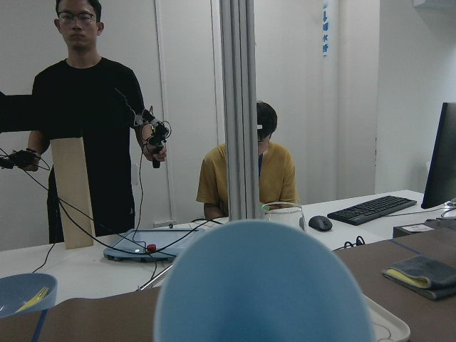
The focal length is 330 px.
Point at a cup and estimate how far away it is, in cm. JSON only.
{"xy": [283, 213], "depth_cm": 48.3}
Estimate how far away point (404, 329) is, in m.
0.488
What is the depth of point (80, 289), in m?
0.879
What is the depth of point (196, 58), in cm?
237.3
